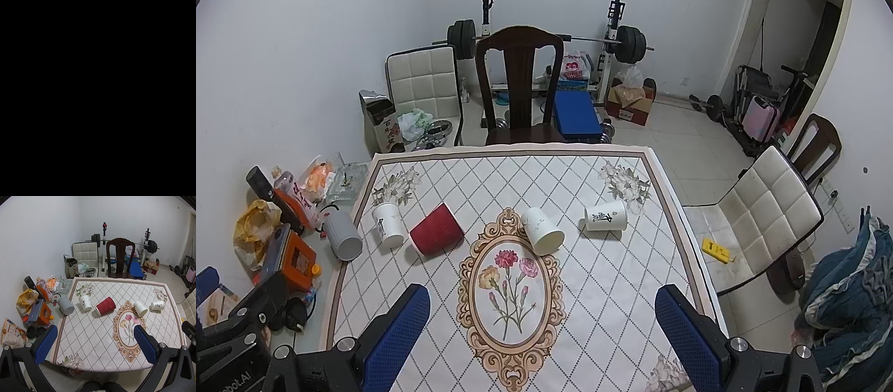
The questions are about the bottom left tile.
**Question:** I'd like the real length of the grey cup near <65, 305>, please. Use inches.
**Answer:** ~5.0 inches.

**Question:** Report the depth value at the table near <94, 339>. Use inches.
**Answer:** ~19.0 inches.

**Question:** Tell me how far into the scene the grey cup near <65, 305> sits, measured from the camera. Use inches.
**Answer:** ~21.6 inches.

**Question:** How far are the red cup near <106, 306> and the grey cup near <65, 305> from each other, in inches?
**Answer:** ~9.6 inches.

